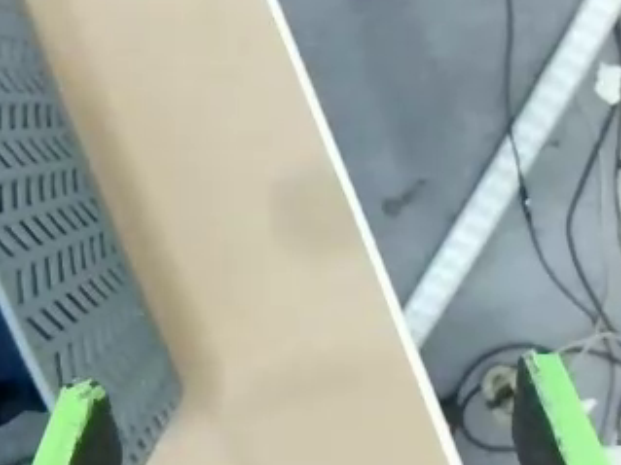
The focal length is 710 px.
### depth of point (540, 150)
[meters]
1.188

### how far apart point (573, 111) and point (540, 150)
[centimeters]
9.1

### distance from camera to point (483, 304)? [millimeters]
1253

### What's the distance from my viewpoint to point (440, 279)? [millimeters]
1254

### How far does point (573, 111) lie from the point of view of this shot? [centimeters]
117.0

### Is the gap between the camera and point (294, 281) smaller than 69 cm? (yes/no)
yes

